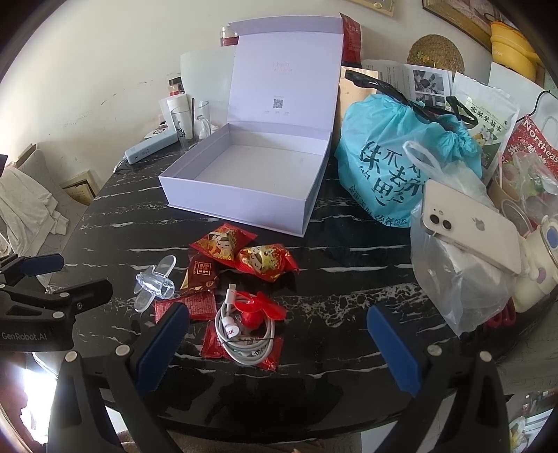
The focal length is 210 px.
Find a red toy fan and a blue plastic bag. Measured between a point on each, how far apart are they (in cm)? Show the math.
Red toy fan: pixel (253, 307), depth ~ 18.6 cm
Blue plastic bag: pixel (376, 172), depth ~ 22.7 cm
Difference across the image ~ 20.0 cm
Depth difference = 22.7 - 18.6 = 4.1 cm
Straight-line distance = sqrt(difference across the image**2 + depth difference**2) = sqrt(20.0**2 + 4.1**2) = 20.4 cm
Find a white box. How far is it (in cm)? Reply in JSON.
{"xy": [258, 170], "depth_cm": 36.8}
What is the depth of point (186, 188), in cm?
27.3
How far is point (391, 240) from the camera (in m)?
0.27
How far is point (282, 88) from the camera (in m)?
0.34
